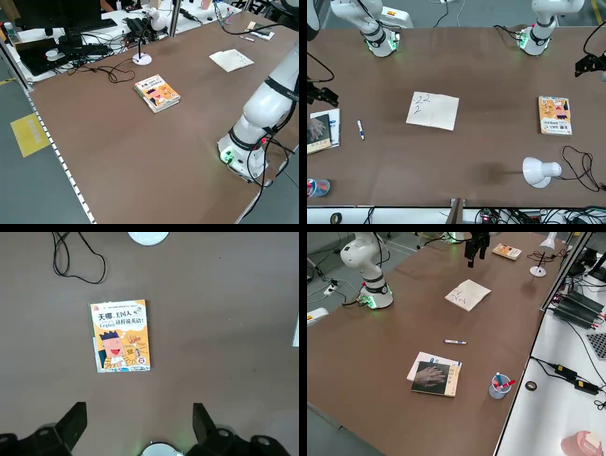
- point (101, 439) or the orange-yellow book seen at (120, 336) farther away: point (101, 439)
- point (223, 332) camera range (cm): 61
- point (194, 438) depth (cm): 72
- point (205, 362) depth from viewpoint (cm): 64
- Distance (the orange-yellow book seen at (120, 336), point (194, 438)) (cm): 50
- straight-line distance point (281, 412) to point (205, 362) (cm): 36
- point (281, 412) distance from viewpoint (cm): 68
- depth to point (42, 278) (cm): 58
